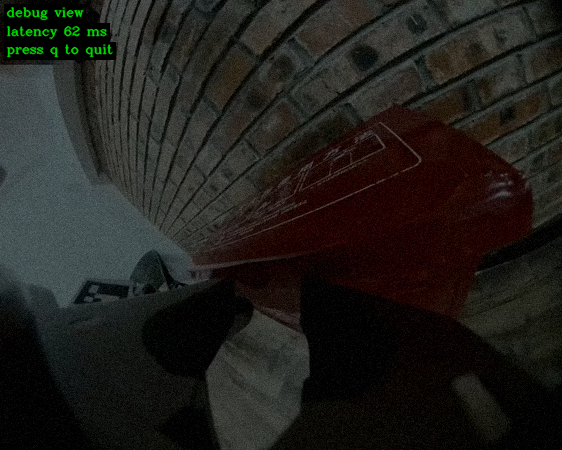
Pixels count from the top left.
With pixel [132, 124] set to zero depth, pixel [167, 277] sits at 20.1 inches.
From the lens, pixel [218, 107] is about 9.1 inches away.
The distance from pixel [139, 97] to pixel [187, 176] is 11.0 inches.
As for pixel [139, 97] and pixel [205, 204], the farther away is pixel [205, 204].
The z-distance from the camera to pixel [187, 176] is 16.8 inches.
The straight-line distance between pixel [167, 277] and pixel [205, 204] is 27.2 inches.
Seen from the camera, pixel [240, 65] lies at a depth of 6.5 inches.
